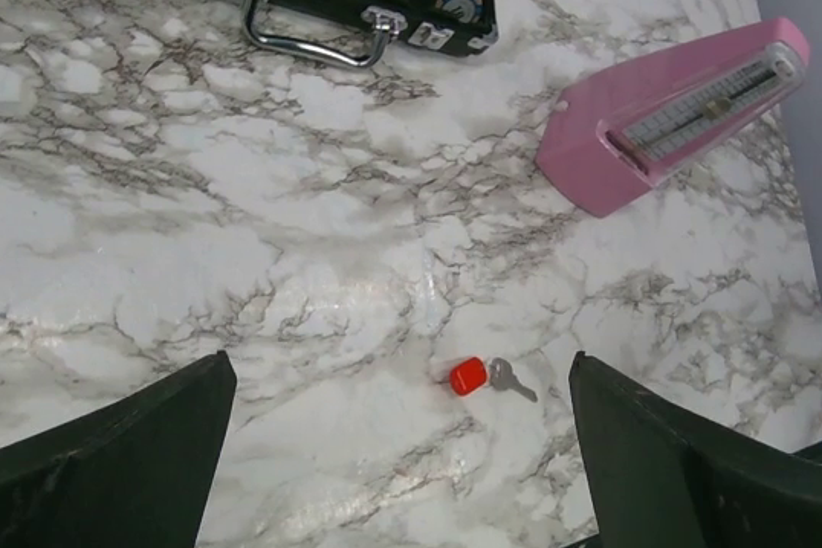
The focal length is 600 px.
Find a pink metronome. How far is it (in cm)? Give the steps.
Location: (624, 127)
Edges: (644, 57), (702, 152)
Size in the image = √((702 − 644)² + (152 − 57)²) = 111 px
True size ≈ 9.1 cm
Depth = focal length × true size ÷ size in the image = 600 × 9.1 ÷ 111 = 49.2 cm
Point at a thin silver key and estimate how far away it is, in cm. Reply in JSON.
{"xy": [504, 379], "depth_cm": 47.5}
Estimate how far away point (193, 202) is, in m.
0.37
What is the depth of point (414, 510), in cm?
41.6
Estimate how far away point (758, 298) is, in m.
0.69
